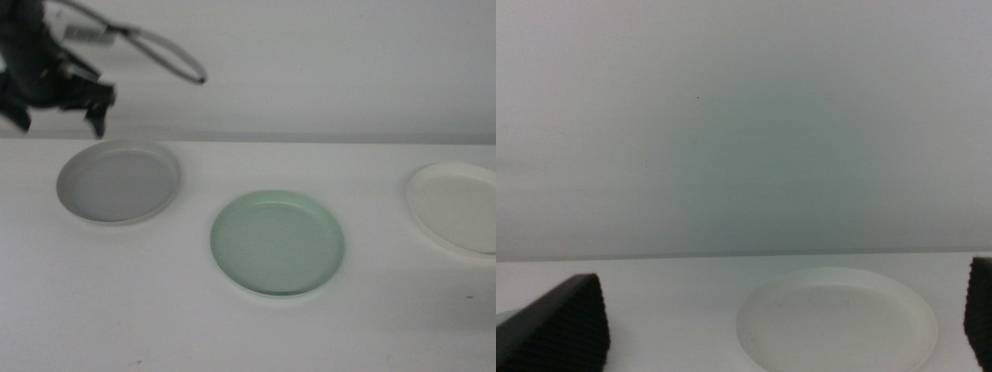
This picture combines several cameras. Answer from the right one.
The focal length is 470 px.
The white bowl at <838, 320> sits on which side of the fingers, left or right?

The answer is right.

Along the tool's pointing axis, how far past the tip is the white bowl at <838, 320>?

Something like 30.4 centimeters.

